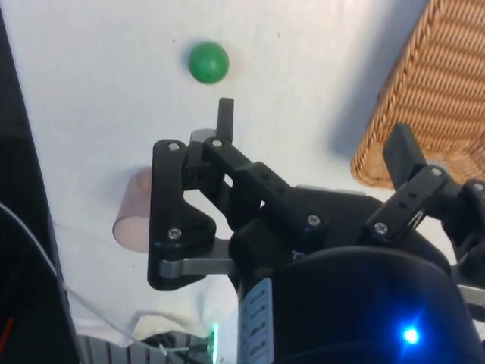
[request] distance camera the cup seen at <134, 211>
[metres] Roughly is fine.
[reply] From where the picture was taken, the cup seen at <134, 211> is about 0.55 m away.
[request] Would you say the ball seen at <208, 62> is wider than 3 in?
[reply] no
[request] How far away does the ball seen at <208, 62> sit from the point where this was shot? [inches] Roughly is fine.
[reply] Along the camera's viewing axis, the ball seen at <208, 62> is 19 in out.
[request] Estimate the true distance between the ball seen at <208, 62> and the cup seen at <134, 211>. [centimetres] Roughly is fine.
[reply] A string stretched from the ball seen at <208, 62> to the cup seen at <134, 211> would measure 20 cm.
